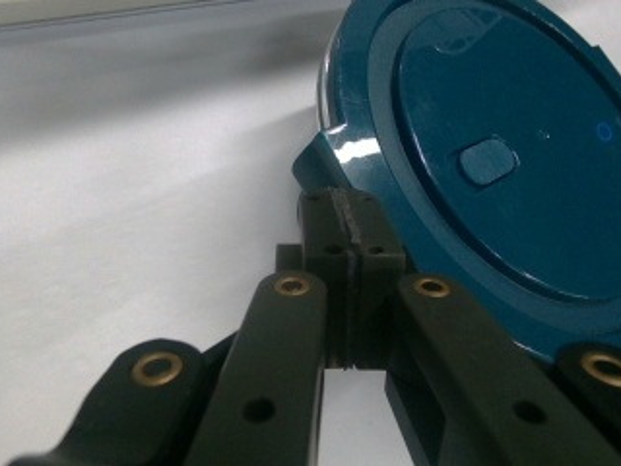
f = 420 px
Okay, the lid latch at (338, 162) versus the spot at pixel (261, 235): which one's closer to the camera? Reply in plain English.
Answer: Going with the lid latch at (338, 162).
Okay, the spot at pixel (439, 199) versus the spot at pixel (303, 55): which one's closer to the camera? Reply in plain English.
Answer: Going with the spot at pixel (439, 199).
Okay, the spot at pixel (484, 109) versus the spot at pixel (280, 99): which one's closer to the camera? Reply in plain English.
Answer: Going with the spot at pixel (484, 109).
